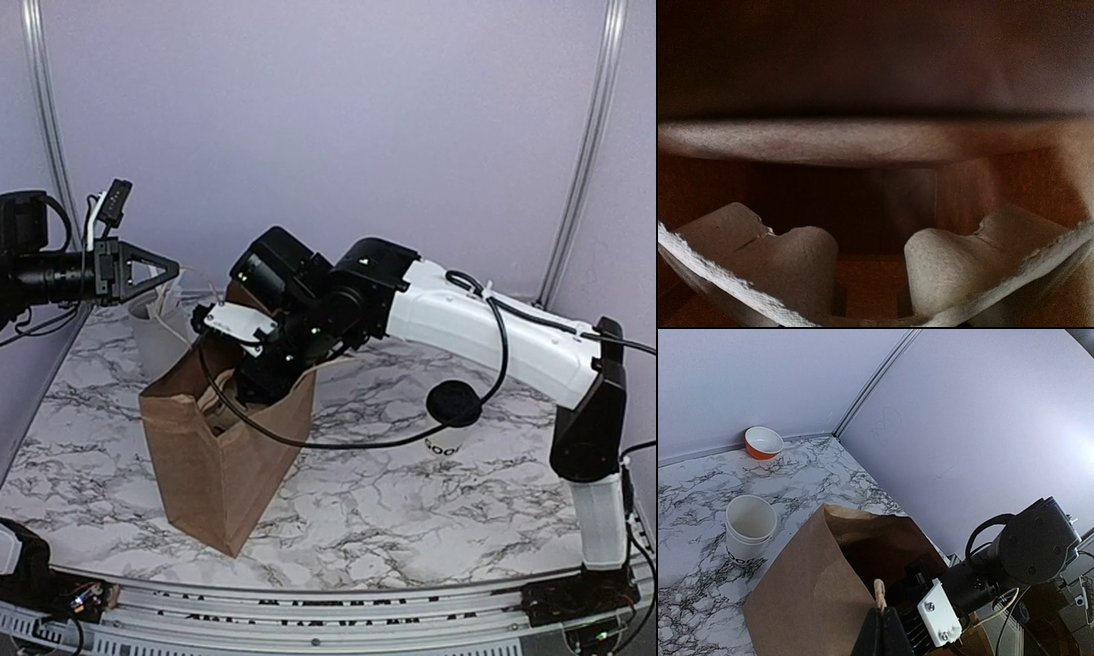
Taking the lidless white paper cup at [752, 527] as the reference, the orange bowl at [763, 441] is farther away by 22 cm.
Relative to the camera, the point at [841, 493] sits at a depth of 72 cm.
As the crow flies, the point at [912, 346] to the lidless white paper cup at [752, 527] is 81 cm.
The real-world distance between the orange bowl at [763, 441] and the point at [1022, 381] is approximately 85 cm.
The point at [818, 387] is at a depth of 67 cm.
